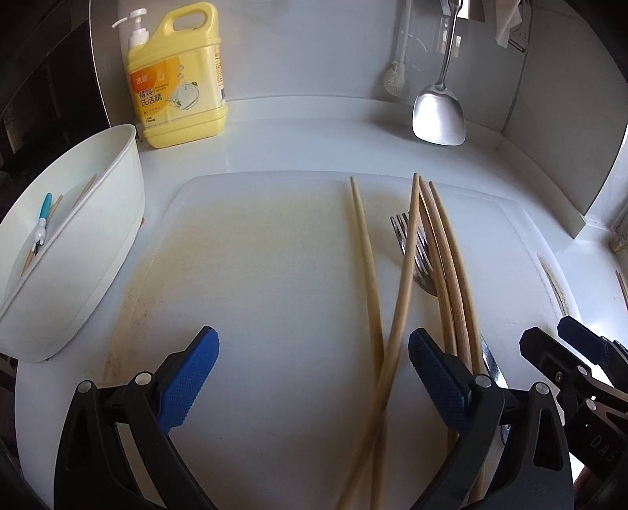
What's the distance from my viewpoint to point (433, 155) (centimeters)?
Roughly 28.1 cm.

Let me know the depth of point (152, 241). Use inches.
Roughly 6.2 in.

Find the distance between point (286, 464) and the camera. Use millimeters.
Roughly 79 mm.

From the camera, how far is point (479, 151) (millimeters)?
Roughly 326 mm.

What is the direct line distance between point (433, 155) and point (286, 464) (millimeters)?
Roughly 360 mm.

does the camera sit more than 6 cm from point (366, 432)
Yes.

